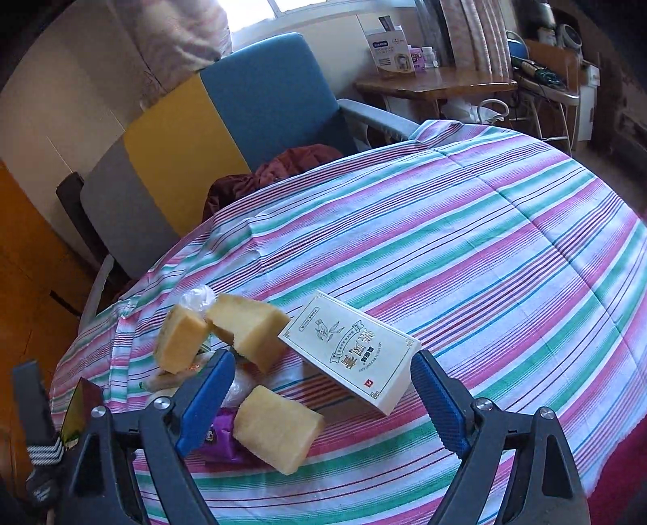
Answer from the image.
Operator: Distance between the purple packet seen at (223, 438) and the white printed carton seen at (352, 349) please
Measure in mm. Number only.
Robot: 134
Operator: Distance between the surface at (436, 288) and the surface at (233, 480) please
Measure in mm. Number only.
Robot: 270
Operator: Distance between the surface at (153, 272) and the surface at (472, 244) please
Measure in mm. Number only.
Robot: 627
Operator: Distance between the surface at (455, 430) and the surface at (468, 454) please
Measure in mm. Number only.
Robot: 14
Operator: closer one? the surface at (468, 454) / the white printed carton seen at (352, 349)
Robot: surface at (468, 454)
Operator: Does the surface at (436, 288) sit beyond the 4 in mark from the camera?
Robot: Yes.
